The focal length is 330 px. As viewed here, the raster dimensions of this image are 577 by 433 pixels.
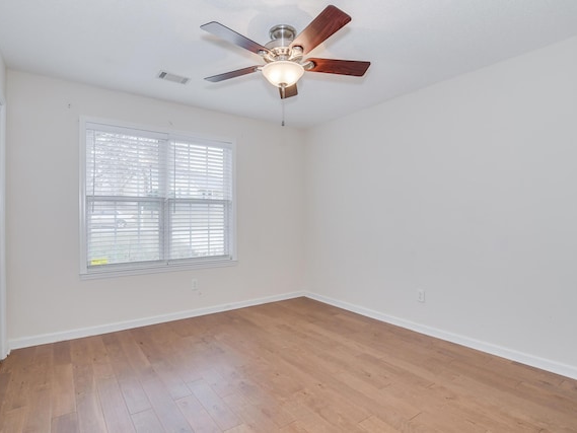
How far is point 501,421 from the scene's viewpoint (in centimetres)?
196

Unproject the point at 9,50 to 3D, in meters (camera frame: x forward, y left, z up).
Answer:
(2.57, 2.20, 1.31)

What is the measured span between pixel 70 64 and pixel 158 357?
2.62 metres

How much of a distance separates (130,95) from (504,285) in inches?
158

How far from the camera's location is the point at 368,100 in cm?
377

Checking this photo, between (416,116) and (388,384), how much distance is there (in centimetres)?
259

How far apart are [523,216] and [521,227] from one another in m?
0.09

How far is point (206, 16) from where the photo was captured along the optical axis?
2.19 meters

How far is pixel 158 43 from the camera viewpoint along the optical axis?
2.51m

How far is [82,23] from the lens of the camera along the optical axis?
2250 mm

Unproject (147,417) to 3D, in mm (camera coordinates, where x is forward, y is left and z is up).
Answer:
(1962, 843, -1199)

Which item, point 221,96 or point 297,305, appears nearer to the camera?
point 221,96

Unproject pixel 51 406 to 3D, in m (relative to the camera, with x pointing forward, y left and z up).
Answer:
(2.05, 1.50, -1.19)

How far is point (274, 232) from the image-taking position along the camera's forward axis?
4653 millimetres

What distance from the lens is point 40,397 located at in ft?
7.06

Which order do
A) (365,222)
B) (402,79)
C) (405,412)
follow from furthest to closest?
(365,222) → (402,79) → (405,412)

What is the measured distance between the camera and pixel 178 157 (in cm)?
382

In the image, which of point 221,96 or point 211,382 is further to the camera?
point 221,96

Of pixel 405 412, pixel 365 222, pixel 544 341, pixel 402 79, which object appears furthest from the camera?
pixel 365 222

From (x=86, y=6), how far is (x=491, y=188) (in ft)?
10.9

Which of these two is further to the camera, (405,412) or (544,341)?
(544,341)

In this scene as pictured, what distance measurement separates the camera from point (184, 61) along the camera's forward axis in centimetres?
279

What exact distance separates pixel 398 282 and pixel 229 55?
9.23ft
